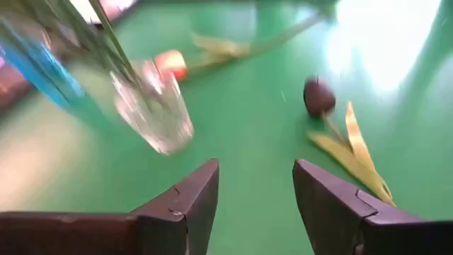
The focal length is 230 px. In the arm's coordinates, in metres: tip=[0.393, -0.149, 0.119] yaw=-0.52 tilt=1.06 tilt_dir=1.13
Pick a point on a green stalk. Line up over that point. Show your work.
Green stalk: pixel (333, 128)
Spot straight below the gripper: (261, 243)
Offset right in the image ≈ 0.098 m
Offset up in the image ≈ 0.123 m
Image right, in the arm's axes = (cos(yaw), sin(yaw)) = (cos(-0.52), sin(-0.52)) = (0.868, -0.497)
Image up, in the arm's axes = (-sin(yaw), cos(yaw)) = (0.497, 0.868)
Move = offset right × image right + offset up × image up = 0.098 × (0.868, -0.497) + 0.123 × (0.497, 0.868) = (0.146, 0.058) m
New position = tip + move = (0.393, -0.149) + (0.146, 0.058) = (0.539, -0.091) m
Distance to move = √(0.146² + 0.058²) = 0.157 m
Lined up before the move (within 0.02 m)? 0.157 ≥ 0.02, so no
